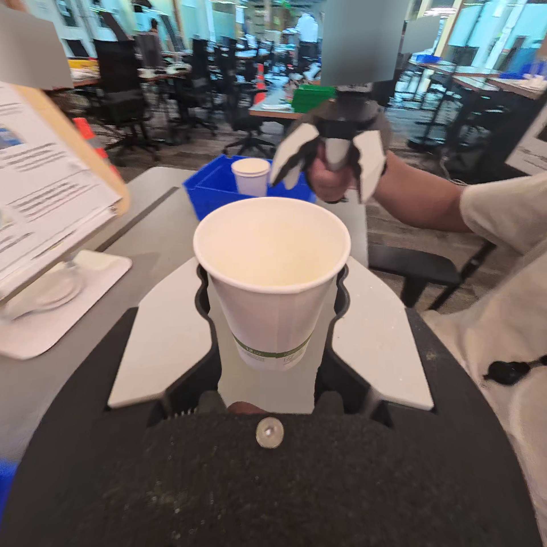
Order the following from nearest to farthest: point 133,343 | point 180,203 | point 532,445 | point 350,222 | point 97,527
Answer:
point 97,527
point 133,343
point 532,445
point 350,222
point 180,203

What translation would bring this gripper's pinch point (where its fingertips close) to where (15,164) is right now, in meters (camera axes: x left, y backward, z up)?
(0.344, -0.163, 0.136)

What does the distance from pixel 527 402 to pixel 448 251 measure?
5.564ft

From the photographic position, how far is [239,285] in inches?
3.97

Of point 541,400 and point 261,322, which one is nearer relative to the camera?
point 261,322

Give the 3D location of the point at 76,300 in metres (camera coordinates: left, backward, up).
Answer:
(0.355, -0.414, -0.049)

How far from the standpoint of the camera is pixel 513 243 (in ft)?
1.296

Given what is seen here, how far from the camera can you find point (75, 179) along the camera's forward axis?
14.37 inches

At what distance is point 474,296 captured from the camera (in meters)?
1.383

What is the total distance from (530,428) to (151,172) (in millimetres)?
1076

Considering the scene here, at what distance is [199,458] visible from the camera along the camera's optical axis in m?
0.045

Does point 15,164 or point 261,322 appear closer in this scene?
point 261,322

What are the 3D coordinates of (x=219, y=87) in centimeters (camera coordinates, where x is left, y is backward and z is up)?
(86.2, -364.4, 295.6)

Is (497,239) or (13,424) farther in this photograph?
(497,239)

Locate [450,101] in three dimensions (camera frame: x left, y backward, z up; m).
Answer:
(-3.196, -4.149, 3.109)

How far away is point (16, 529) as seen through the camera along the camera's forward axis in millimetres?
40

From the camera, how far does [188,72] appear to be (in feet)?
10.339

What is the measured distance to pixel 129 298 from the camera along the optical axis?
0.422 m

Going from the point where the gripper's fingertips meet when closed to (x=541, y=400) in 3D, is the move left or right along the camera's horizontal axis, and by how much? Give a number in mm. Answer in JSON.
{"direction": "right", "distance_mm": 346}

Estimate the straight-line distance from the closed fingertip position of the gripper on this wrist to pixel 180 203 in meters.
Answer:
0.620

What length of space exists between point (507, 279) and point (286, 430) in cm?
53.9

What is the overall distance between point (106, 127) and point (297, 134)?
4.242m

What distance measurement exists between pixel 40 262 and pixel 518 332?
2.219 feet

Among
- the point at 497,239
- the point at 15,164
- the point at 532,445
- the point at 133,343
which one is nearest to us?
the point at 133,343

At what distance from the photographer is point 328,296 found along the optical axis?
432 mm

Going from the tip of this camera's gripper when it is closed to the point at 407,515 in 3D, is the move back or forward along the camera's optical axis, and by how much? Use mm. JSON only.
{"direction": "back", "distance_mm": 105}

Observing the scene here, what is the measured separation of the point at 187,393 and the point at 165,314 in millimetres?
30
